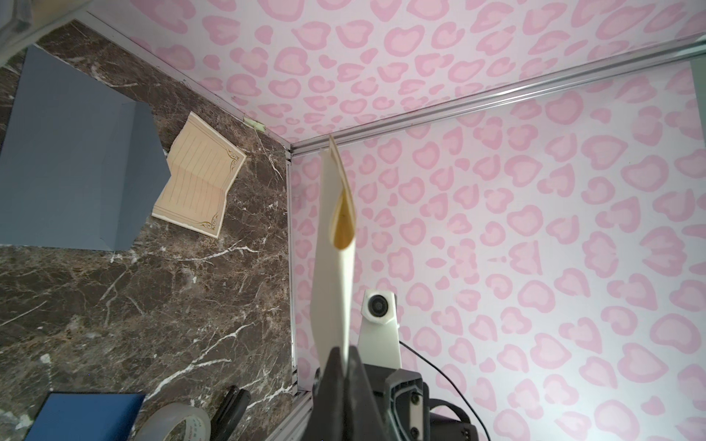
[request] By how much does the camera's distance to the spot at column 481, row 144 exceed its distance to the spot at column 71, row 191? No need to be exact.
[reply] Around 318 mm.
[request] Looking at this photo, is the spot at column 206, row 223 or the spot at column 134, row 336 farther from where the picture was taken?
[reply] The spot at column 206, row 223.
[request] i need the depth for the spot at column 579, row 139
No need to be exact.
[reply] Around 547 mm.
